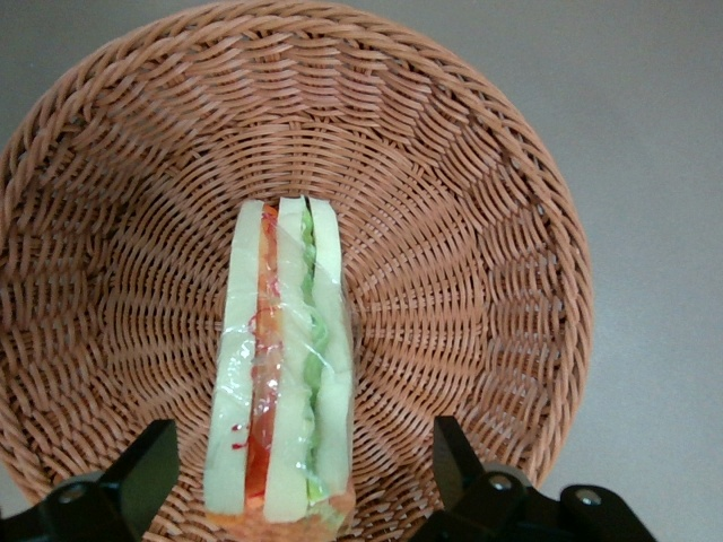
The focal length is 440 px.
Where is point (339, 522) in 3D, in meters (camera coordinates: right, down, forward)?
(-0.010, 0.094, 0.167)

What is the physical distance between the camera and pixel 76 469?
0.22m

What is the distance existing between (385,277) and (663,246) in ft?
0.55

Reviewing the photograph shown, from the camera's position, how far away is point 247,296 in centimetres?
17.6

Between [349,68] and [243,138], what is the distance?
69 millimetres

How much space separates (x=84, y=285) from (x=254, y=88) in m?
0.14

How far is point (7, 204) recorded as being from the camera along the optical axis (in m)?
0.20

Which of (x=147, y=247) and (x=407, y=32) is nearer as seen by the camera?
(x=407, y=32)

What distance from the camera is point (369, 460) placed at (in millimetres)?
253

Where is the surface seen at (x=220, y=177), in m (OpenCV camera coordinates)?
(-0.078, -0.054, 0.238)

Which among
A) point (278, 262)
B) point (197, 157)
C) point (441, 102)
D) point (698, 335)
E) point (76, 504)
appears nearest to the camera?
point (76, 504)

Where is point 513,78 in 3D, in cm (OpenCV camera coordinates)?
(8.4, -11.2, 24.7)

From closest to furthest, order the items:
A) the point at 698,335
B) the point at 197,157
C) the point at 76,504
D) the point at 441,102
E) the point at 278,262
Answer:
the point at 76,504
the point at 278,262
the point at 441,102
the point at 197,157
the point at 698,335

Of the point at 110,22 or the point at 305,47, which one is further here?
the point at 110,22

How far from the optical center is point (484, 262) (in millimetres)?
245

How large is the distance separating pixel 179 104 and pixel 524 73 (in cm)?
18.7

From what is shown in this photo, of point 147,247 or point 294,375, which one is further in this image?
point 147,247

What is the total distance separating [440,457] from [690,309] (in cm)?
21.2

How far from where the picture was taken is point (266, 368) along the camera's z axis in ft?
0.52

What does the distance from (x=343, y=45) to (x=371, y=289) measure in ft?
0.40

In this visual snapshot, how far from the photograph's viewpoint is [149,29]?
18.8 centimetres

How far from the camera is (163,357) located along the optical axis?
9.70 inches

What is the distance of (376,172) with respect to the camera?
24.0cm
